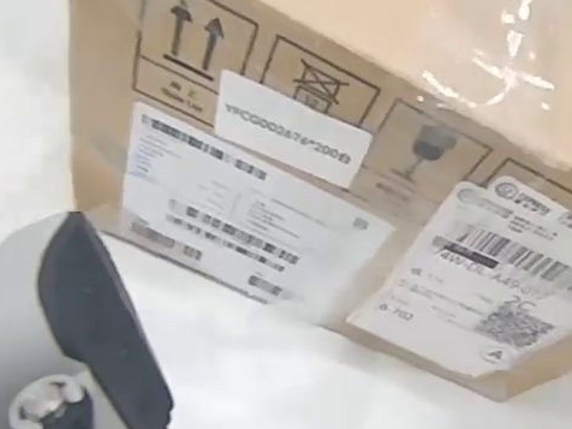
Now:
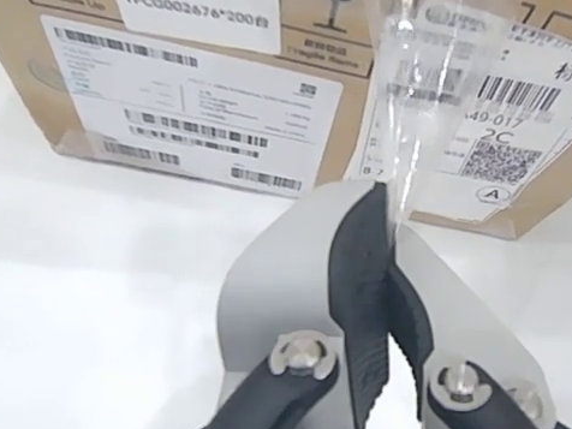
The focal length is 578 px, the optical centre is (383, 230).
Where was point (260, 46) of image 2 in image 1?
[333, 177]
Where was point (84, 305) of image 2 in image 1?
hidden
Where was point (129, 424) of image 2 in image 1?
out of view
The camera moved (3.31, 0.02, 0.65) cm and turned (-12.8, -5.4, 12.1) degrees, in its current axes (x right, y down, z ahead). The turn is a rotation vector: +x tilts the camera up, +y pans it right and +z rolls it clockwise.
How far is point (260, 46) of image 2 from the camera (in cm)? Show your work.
Match in image 1: (333, 177)
Lens distortion: small
Without the rotation = (333, 177) rotated by (12.8, 5.4, -12.1) degrees = (362, 50)
Parallax in x = 362 − 260 = 102 px
Pixels from centre = 362 − 383 = -21 px
Depth = (focal length × move right − pixels from centre × move ahead) ÷ parallax = (578 × 3.31 − (-21) × 0.65) ÷ 102 = (1913.18 − (-13.65)) ÷ 102 = 1926.83 ÷ 102 = 18.9 cm
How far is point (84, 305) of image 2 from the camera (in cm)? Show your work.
Match in image 1: hidden, so can't triangulate
Depth by eye ≈ 24.7 cm
